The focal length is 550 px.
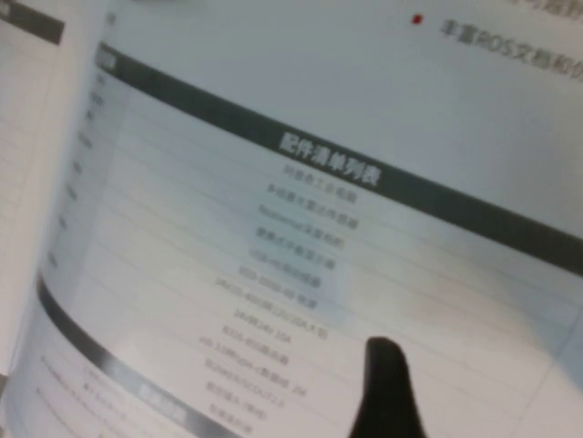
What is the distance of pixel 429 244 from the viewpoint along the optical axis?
142 millimetres

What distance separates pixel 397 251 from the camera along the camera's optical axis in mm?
145

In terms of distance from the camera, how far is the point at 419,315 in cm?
14.5

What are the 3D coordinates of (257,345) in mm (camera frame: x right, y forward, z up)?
(-10, 165, -34)

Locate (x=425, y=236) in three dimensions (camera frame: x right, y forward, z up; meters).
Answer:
(0.035, 0.142, -0.001)

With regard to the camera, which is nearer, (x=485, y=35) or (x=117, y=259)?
(x=485, y=35)

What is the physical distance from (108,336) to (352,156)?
10.5 cm

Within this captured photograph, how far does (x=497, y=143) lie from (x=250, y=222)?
7.0cm

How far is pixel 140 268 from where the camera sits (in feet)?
0.591

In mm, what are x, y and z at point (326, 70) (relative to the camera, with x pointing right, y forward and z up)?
(10, 147, 42)

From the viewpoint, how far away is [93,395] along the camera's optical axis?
0.196 meters

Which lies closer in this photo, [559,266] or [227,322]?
[559,266]

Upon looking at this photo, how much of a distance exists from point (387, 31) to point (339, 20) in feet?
0.044

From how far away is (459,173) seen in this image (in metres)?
0.137

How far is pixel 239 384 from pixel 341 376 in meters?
0.033

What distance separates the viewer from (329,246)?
0.499 feet

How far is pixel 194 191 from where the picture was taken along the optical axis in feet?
0.552

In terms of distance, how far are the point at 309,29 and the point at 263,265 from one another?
6.6 cm

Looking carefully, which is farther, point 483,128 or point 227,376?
point 227,376

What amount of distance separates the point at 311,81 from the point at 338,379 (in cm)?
8.2

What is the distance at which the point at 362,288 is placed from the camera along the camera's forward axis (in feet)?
0.493
